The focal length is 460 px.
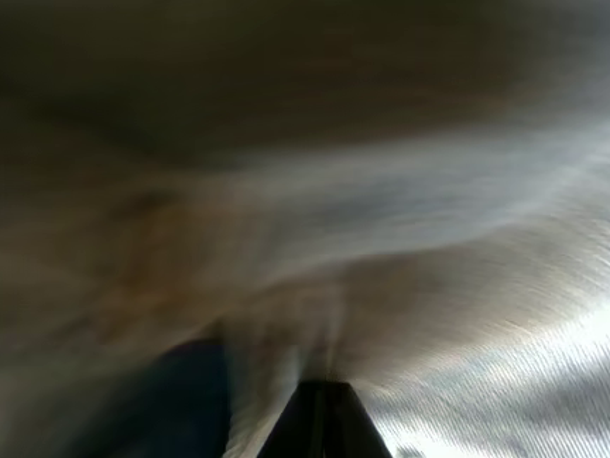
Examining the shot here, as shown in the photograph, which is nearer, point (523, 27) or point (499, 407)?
point (523, 27)

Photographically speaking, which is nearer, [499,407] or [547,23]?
[547,23]

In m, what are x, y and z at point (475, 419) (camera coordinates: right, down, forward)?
(0.043, 0.048, 0.113)

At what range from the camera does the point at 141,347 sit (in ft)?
0.36

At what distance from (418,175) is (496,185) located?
0.01 m

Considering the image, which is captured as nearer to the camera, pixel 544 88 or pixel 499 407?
pixel 544 88

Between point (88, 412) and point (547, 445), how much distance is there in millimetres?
119

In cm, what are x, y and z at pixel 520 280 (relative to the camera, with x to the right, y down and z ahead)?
(4.6, 1.1, 9.6)

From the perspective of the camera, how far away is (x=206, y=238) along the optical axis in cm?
10.0

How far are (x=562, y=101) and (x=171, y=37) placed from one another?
0.07 meters

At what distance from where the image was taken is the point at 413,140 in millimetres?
84

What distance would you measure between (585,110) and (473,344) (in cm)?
5.5

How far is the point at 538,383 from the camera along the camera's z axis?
10.7cm

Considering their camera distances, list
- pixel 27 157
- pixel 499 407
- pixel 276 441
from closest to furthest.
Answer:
1. pixel 276 441
2. pixel 27 157
3. pixel 499 407

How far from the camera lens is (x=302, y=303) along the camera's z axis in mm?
103

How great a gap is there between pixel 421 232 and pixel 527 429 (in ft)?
0.21

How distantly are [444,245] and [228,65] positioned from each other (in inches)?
2.13

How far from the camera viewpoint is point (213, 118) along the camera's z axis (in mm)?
85

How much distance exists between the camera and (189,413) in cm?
11.5

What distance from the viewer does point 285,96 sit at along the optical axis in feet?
0.27

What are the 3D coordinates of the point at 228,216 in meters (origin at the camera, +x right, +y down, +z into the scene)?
(-0.016, -0.002, 0.097)

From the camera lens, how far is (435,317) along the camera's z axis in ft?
0.33

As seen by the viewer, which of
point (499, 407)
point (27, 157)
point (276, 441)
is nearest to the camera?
point (276, 441)
